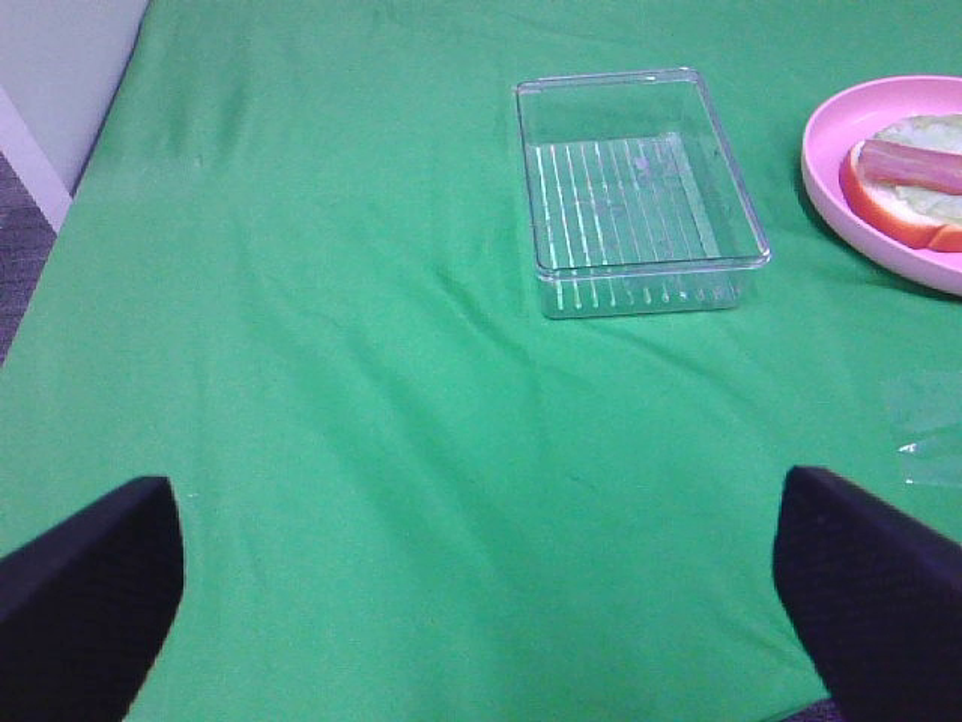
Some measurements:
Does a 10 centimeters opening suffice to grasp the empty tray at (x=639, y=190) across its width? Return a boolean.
False
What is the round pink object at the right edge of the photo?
It is a pink plate or shallow dish, partly cut off by the edge of the photo.
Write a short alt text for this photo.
Robot gripper's view of a tabletop with a few food-related items
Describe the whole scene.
A green cloth covers a surface, with an empty clear plastic container near the top and a pink plate at the right holding what looks like bread with lettuce and a strip of bacon. Two dark gripper fingers reach in from the lower left and lower right corners. Most of the cloth between them is bare.
